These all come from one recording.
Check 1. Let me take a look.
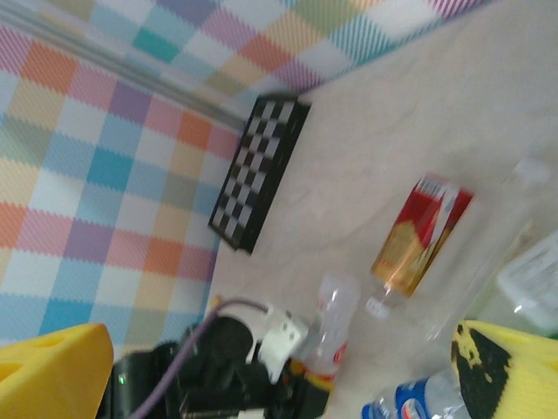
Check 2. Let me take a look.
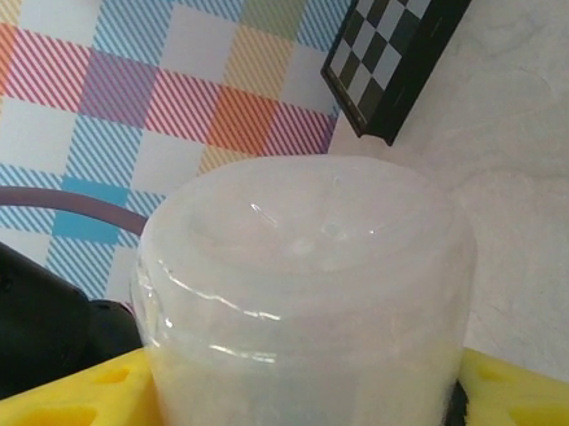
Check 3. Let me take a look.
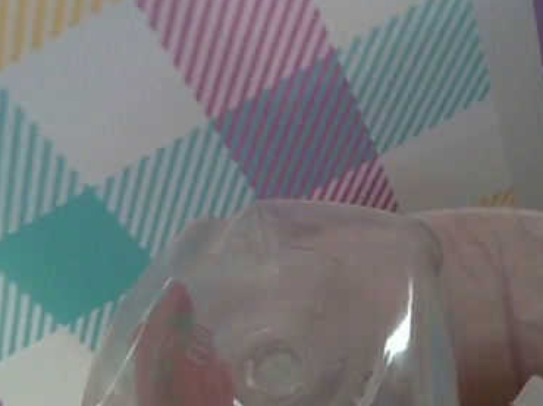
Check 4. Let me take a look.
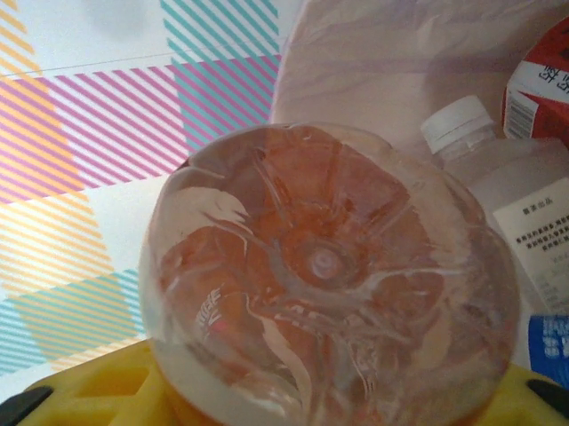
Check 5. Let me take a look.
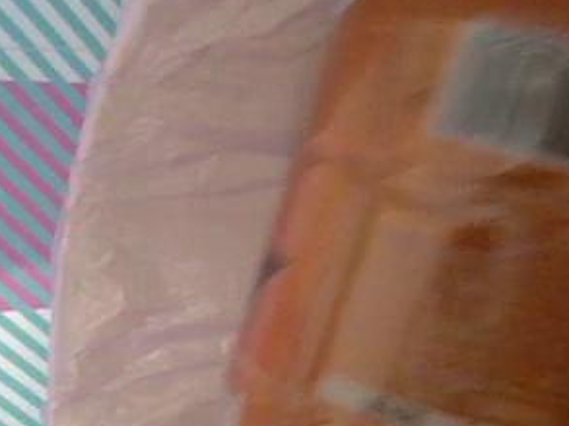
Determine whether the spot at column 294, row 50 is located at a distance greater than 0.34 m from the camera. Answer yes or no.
No
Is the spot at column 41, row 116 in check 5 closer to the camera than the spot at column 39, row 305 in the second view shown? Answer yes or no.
No
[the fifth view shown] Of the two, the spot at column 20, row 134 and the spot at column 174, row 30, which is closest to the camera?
The spot at column 174, row 30
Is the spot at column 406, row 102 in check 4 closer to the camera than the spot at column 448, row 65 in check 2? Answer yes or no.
Yes
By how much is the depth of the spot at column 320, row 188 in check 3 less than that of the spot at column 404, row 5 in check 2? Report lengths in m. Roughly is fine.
0.10 m
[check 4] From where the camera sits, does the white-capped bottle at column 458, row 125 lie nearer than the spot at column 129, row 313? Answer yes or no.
Yes
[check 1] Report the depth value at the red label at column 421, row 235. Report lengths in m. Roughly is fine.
0.38 m
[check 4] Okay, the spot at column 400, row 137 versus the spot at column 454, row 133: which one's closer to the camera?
The spot at column 454, row 133
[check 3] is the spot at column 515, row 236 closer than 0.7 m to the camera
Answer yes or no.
Yes
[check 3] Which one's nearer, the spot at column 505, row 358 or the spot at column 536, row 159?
The spot at column 505, row 358
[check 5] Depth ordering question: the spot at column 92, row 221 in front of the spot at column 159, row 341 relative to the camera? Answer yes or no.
Yes
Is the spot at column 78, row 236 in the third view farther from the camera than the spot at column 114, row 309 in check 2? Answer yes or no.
Yes
